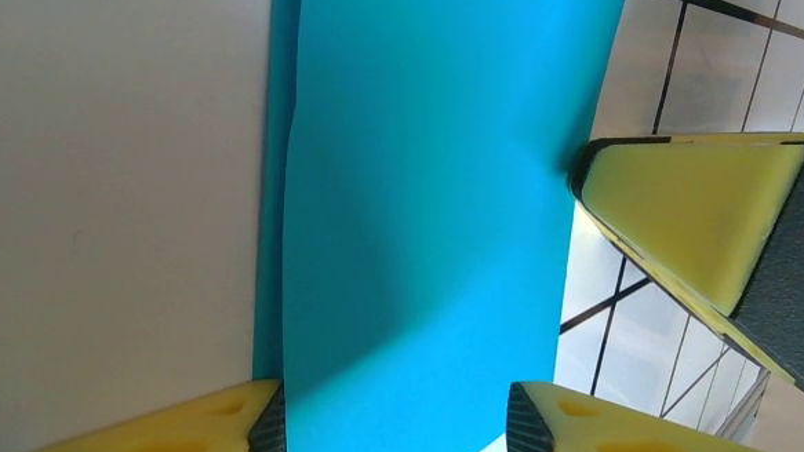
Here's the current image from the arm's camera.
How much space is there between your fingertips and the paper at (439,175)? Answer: 0.04 m
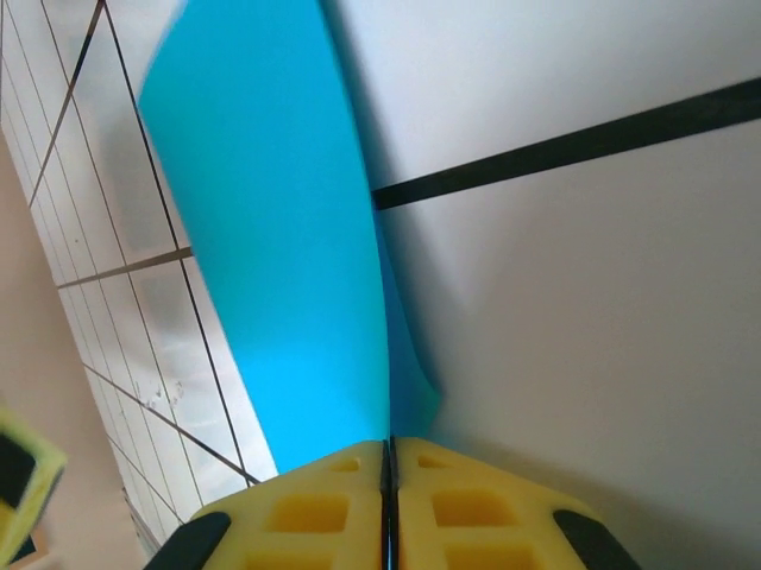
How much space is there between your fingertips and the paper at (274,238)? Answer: 0.06 m
